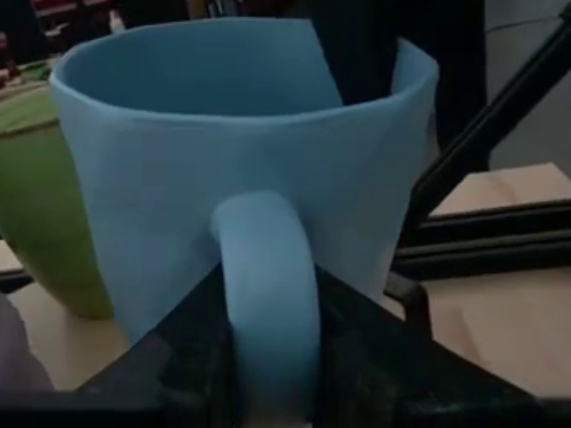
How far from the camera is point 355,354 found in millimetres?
74

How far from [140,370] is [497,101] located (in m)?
0.397

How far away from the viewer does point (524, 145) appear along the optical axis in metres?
2.379

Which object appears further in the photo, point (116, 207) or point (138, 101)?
point (138, 101)

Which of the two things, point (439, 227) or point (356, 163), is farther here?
point (439, 227)

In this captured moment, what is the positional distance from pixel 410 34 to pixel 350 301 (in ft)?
0.266

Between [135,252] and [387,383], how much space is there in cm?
6.3

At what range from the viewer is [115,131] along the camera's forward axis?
9.7 cm

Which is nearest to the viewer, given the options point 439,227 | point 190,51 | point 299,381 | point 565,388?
point 299,381

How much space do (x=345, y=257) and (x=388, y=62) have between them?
0.050 meters

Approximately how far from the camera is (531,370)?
1.249ft

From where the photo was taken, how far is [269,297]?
8.2 centimetres

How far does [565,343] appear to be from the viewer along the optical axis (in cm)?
39.7

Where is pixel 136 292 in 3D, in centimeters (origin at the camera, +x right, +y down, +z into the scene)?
(-3.2, 1.7, 11.4)

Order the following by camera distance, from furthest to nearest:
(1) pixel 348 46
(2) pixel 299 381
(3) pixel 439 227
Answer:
(3) pixel 439 227 > (1) pixel 348 46 > (2) pixel 299 381

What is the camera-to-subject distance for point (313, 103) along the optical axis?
6.13 inches

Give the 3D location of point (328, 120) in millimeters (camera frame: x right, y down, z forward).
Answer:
(7, -17, 97)

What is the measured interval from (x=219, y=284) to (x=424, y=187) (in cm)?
36.6

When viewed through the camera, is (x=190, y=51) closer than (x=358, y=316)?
No

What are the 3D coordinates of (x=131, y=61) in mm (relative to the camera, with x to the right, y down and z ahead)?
(-43, -43, 146)

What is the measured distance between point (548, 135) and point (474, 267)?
2191mm

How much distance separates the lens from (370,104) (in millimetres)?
101

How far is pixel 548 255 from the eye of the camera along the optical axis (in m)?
0.470
